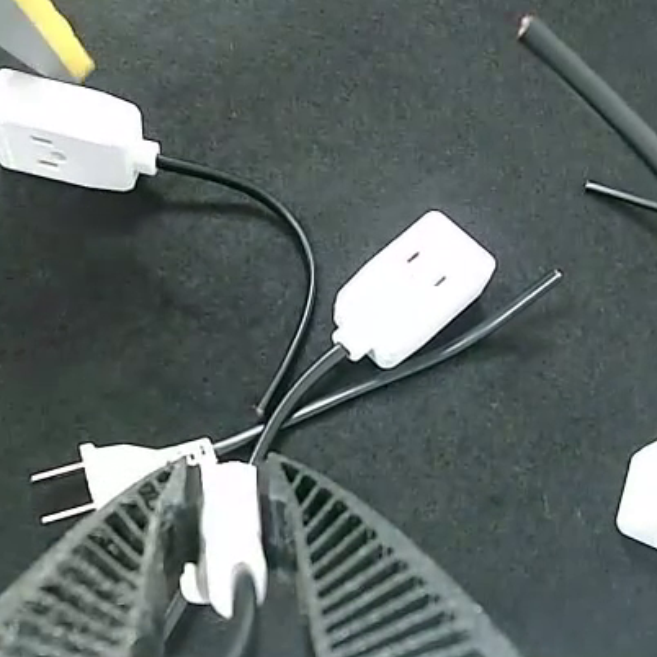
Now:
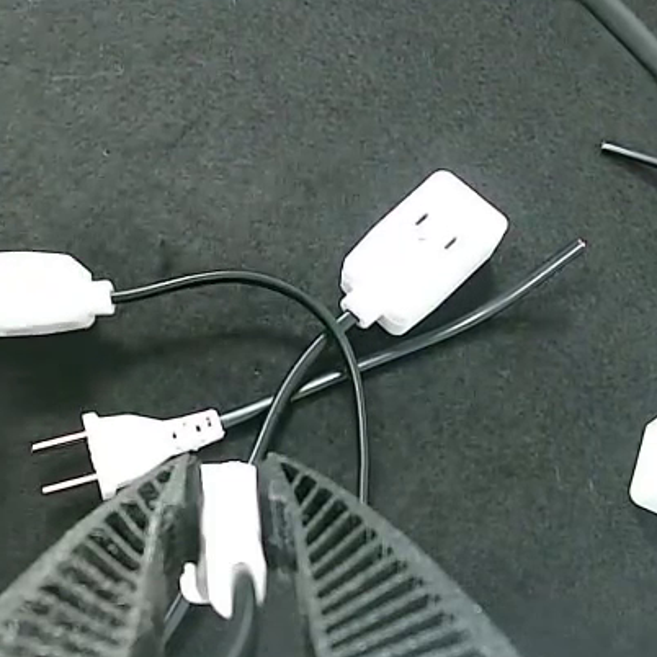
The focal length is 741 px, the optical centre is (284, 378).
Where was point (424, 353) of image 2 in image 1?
[414, 384]
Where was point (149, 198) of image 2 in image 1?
[149, 236]
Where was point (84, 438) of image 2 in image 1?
[81, 469]
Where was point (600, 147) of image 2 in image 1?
[584, 187]
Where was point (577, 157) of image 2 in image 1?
[563, 196]
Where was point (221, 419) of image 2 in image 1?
[214, 447]
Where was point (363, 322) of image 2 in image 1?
[354, 355]
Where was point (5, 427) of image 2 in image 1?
[8, 459]
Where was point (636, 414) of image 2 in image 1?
[621, 445]
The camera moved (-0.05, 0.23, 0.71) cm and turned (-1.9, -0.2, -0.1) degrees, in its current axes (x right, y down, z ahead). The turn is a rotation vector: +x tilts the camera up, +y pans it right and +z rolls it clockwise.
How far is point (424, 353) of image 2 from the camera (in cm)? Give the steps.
In image 1: (414, 384)
Lens distortion: small
With the camera's turn undone = (414, 384) rotated by (1.9, 0.2, 0.1) degrees = (417, 360)
Parallax in x = 417 − 424 = -7 px, too small to triangulate
Depth ≈ 23.6 cm
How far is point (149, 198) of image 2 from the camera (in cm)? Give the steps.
In image 1: (149, 236)
Lens distortion: small
With the camera's turn undone = (149, 236) rotated by (1.9, 0.2, 0.1) degrees = (151, 210)
Parallax in y = 210 − 198 = 12 px
Pixels from centre = 210 − 378 = -168 px
Depth = (focal length × move down − pixels from centre × move ahead) / parallax = (741 × 0.23 − (-168) × 0.71) / 12 = (170.43 − (-119.28)) / 12 = 289.71 / 12 = 24.1 cm
